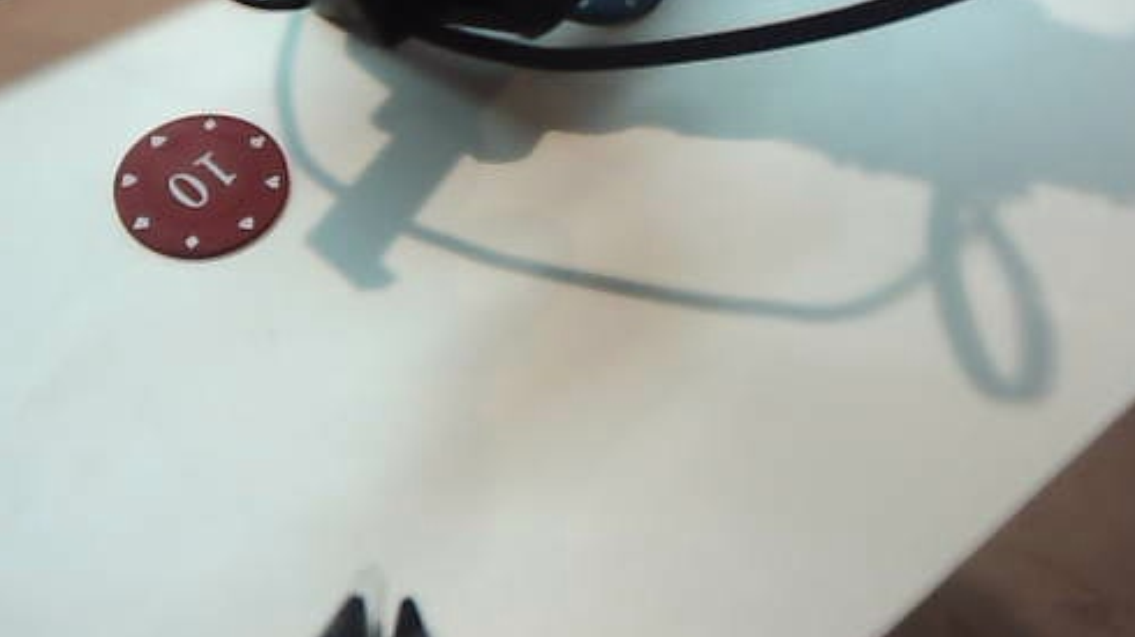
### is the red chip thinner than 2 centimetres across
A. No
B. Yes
A

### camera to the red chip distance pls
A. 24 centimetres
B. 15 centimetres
A

